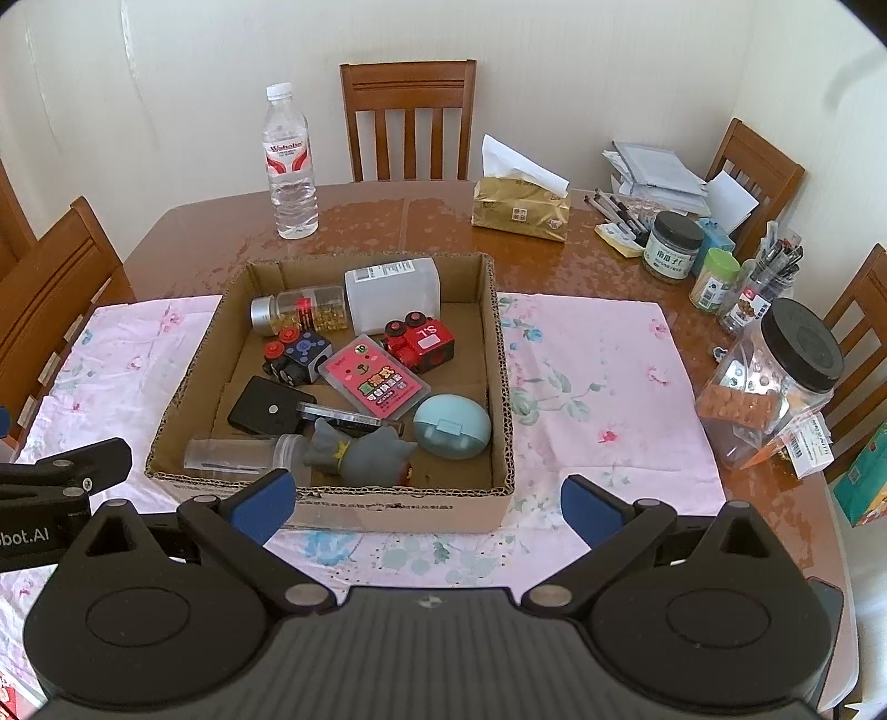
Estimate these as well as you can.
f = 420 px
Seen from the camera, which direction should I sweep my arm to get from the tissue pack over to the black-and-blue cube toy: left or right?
left
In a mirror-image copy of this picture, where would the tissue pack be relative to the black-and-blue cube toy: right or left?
left
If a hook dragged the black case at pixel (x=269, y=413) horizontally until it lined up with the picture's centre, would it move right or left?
right
